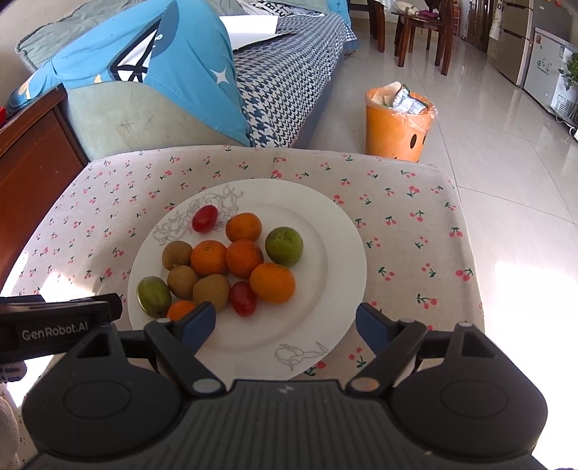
| camera depth of the spot at (347,439) | 4.0 cm |
| further back: the spot at (327,109) or the spot at (86,306) | The spot at (327,109) |
| depth to the spot at (483,148) | 86.8 cm |
| the spot at (141,52) camera depth | 23.2 cm |
| the spot at (340,94) depth value | 119.4 cm |
| range the spot at (347,439) to the spot at (141,52) | 38.2 cm |
| direct distance the spot at (343,102)–the spot at (86,306) | 130.3 cm |
